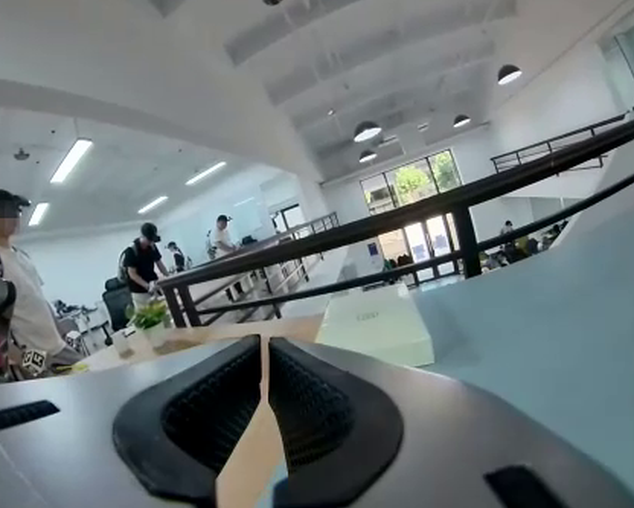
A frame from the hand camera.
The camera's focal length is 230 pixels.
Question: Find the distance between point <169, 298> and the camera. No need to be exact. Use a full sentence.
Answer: Looking through the camera, point <169, 298> is about 54 in away.

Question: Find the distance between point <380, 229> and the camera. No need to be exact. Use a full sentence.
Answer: Looking through the camera, point <380, 229> is about 39 in away.

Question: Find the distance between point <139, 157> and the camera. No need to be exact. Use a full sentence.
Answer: Looking through the camera, point <139, 157> is about 148 in away.

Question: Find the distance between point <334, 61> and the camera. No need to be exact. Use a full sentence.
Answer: Looking through the camera, point <334, 61> is about 141 in away.

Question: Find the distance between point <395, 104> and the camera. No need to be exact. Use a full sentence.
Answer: Looking through the camera, point <395, 104> is about 217 in away.

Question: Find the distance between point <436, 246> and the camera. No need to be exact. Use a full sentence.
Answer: Looking through the camera, point <436, 246> is about 301 in away.

